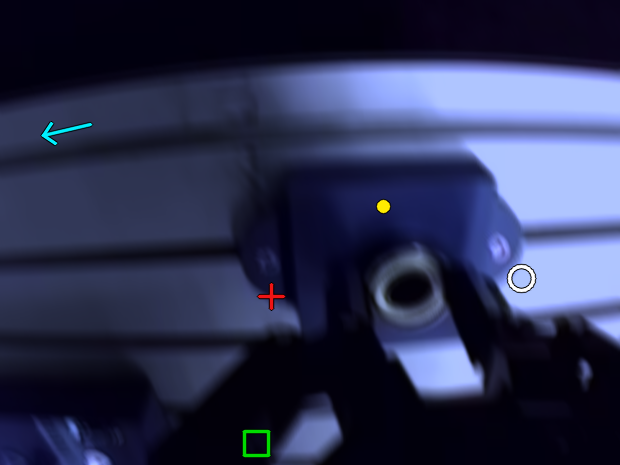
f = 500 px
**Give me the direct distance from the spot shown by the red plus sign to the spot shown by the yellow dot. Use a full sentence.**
A string stretched from the spot shown by the red plus sign to the spot shown by the yellow dot would measure 6.5 cm.

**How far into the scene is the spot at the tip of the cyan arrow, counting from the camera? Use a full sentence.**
The estimated depth of the spot at the tip of the cyan arrow from the camera is 18.0 cm.

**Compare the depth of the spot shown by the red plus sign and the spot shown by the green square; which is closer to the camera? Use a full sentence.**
Of the spot shown by the red plus sign and the spot shown by the green square, the lower depth value goes to the spot shown by the green square.

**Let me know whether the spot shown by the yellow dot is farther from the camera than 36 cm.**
Nope

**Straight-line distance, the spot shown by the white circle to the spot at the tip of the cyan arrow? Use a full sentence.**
Measured point to point, the spot shown by the white circle and the spot at the tip of the cyan arrow are 22.2 cm apart.

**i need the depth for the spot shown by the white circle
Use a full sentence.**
The camera depth at the spot shown by the white circle is 21.6 cm.

